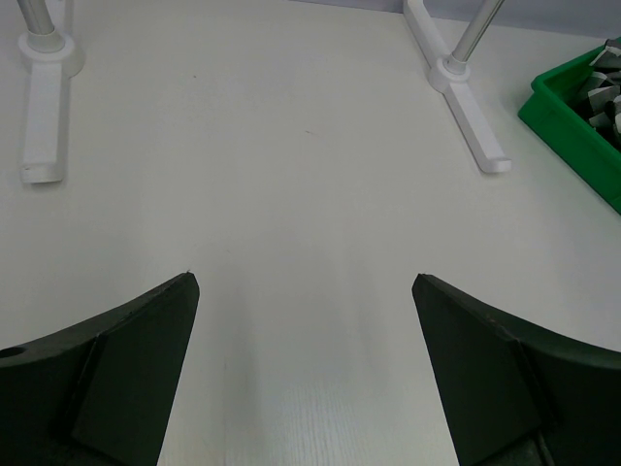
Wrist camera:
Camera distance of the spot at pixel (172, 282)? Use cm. 13.0 centimeters
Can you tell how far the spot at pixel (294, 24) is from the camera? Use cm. 57.0 centimeters
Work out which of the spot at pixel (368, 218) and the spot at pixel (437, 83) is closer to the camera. the spot at pixel (368, 218)
